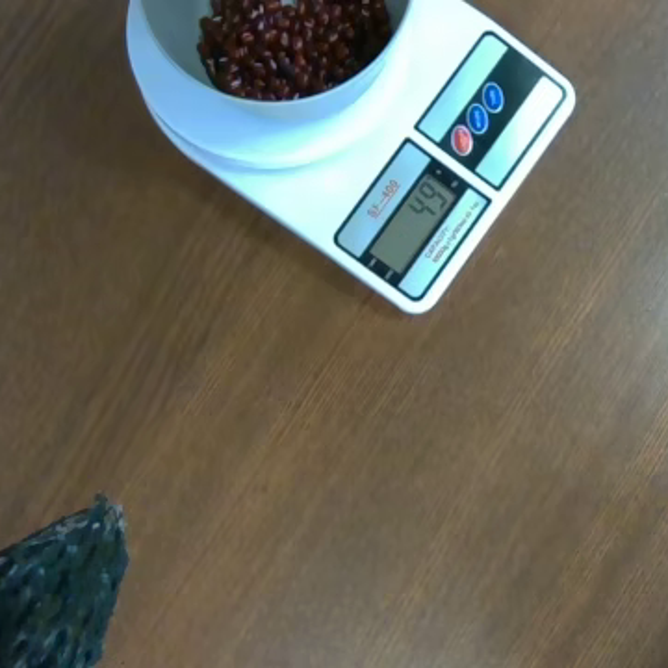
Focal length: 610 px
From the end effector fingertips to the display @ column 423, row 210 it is 0.24 m.
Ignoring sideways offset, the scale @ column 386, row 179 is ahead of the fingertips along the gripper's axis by 0.25 m.
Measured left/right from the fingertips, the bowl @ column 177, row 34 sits 0.11 m left.
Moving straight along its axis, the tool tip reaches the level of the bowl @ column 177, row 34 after 0.24 m.
